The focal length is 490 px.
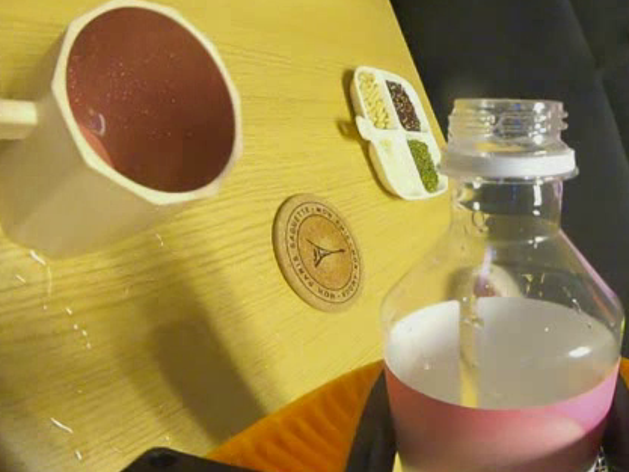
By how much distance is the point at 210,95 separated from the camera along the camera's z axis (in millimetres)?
173

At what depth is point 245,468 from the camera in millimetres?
92

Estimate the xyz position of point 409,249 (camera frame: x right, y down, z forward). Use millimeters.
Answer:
(81, 13, 419)

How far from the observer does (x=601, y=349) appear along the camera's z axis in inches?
3.70

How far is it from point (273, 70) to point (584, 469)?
36.7 cm

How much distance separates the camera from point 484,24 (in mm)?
609

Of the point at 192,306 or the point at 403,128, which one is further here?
the point at 403,128

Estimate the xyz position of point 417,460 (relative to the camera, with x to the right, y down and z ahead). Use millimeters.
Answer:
(21, 69, 119)

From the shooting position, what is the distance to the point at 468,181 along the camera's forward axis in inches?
3.92

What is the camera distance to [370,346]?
0.332 metres

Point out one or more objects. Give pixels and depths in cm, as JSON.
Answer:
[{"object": "bottle", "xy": [501, 321], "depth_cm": 9.6}, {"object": "cup", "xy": [122, 121], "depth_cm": 19.3}, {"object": "coaster", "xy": [317, 249], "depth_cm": 32.8}]

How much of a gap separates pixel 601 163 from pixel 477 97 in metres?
0.212

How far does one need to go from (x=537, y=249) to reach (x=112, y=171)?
0.108 metres

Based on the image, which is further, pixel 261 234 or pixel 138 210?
pixel 261 234

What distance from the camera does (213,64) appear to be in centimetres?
16.8

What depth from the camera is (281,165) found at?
34.7cm

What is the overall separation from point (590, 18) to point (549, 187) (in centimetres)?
63.2

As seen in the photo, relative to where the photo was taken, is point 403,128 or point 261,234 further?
point 403,128
